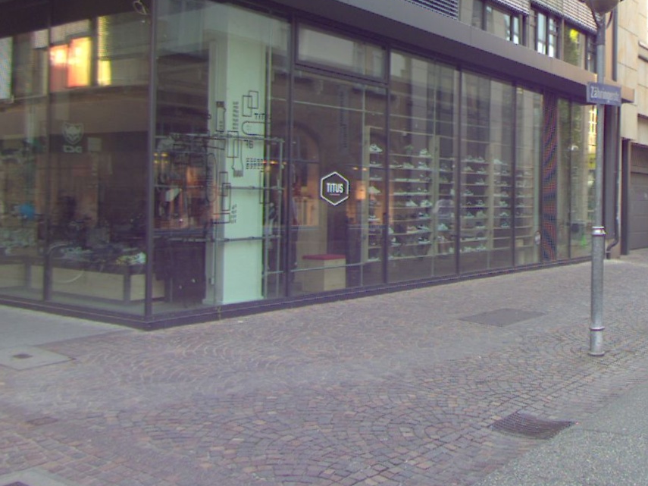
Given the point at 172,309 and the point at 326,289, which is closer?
the point at 172,309

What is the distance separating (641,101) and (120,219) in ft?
47.6

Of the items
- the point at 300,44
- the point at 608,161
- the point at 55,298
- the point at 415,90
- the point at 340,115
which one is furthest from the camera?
the point at 415,90

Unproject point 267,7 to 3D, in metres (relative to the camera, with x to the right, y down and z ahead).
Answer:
(-0.76, -3.10, 10.31)

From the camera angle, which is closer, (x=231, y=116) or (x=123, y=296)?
(x=123, y=296)

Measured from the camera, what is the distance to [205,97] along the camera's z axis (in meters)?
9.92

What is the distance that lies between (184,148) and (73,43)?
371 centimetres

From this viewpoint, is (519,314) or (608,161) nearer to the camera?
(519,314)

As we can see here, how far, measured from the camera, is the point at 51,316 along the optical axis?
30.0ft

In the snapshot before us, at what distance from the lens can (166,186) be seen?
9.63 metres

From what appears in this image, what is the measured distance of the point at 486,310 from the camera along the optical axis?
9.25 meters

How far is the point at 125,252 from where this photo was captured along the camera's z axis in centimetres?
1000

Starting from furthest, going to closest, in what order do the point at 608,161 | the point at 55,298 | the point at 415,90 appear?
1. the point at 415,90
2. the point at 608,161
3. the point at 55,298

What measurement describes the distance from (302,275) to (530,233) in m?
6.31

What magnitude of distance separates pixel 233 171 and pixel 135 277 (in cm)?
197

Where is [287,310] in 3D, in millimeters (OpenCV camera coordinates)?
(-404, 771, 9305)

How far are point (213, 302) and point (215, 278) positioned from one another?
73cm

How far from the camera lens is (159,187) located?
33.2ft

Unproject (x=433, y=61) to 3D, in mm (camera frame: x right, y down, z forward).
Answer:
(1940, -3088, 12944)

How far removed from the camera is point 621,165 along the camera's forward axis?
19.8 m

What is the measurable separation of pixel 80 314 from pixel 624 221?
15.6 m

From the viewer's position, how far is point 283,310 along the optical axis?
30.5 feet

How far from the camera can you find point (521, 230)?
15320 millimetres
